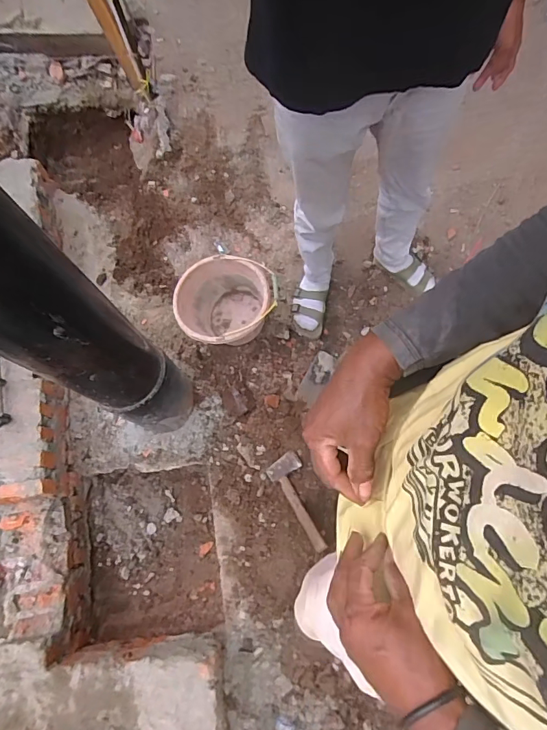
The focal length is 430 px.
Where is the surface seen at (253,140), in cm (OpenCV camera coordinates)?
(-7.8, -85.3, 164.2)

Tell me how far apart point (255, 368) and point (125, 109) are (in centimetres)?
125.2

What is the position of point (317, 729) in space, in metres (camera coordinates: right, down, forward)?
(0.107, 0.894, 1.061)

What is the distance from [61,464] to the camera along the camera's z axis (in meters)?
1.220

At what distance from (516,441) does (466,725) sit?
8.00 inches

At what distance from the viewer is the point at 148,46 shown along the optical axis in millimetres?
1691

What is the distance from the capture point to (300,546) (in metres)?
1.131

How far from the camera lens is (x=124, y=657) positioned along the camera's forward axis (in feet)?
3.377

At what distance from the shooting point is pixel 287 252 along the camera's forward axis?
4.879 feet

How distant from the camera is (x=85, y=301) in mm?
707

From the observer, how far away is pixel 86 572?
1244 millimetres

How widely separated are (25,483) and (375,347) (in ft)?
3.568

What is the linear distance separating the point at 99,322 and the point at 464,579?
26.37 inches

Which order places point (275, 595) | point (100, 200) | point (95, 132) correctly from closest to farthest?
point (275, 595), point (100, 200), point (95, 132)

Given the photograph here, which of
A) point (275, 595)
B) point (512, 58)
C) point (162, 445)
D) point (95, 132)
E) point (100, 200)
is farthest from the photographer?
point (95, 132)

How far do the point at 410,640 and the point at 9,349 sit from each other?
0.621m

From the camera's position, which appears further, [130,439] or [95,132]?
[95,132]

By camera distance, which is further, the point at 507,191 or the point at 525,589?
the point at 507,191

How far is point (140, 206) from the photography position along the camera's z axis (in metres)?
1.506

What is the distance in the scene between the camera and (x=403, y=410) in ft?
1.435

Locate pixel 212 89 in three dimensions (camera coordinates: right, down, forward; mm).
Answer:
(-239, -1087, 1703)

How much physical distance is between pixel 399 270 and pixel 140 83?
119.9 cm

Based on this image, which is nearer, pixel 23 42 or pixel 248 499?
pixel 248 499
